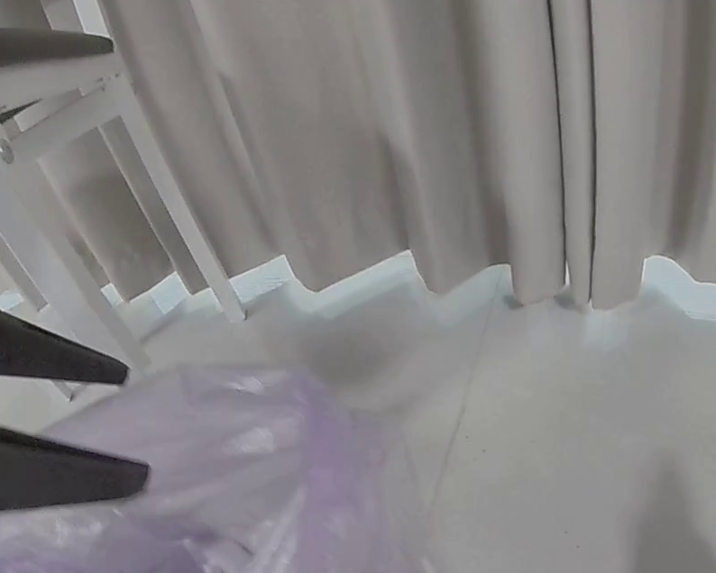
Say which is more distant from the camera: the point at (x=409, y=149) or the point at (x=686, y=449).
a) the point at (x=409, y=149) b) the point at (x=686, y=449)
a
how far away is the point at (x=491, y=84) from the camera in this shot
a) 165 millimetres b) 102 millimetres c) 435 millimetres d) 268 millimetres
c
In terms of depth, which comes first from the camera: the point at (x=536, y=69) or the point at (x=209, y=128)?
a) the point at (x=209, y=128) b) the point at (x=536, y=69)
b
Has the point at (x=270, y=18) got more than 800 millimetres of space between it and the camera?
a) No b) Yes
a
Give the depth of the point at (x=394, y=294) relative to the camera.
a) 232 millimetres b) 474 millimetres c) 678 millimetres d) 332 millimetres
c
The point at (x=536, y=69) to the point at (x=409, y=149), how far?
a) 156 millimetres b) 100 millimetres
a
